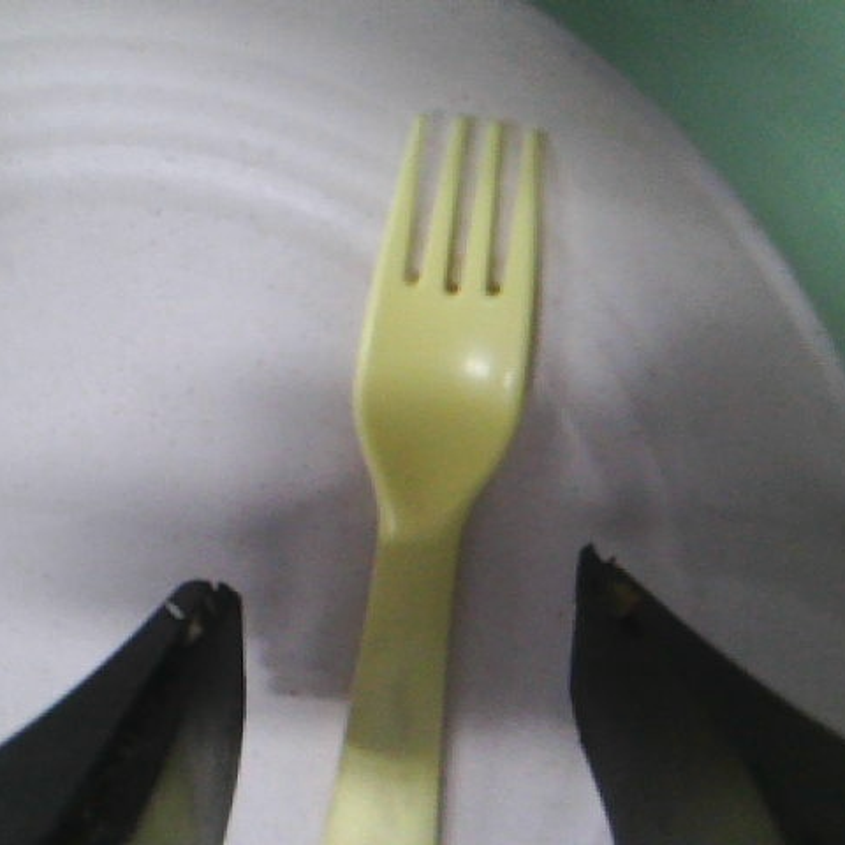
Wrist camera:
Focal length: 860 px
Q1. To slide the plate at x=141, y=194 to the nearest side edge of the photo, which way should it move, left or right?
[1] left
[2] right
A1. 1

Q2. Hooking the plate at x=141, y=194 and towing it rightward across the picture would take it which way, away from the centre or toward the centre?
[1] away from the centre
[2] toward the centre
A2. 2

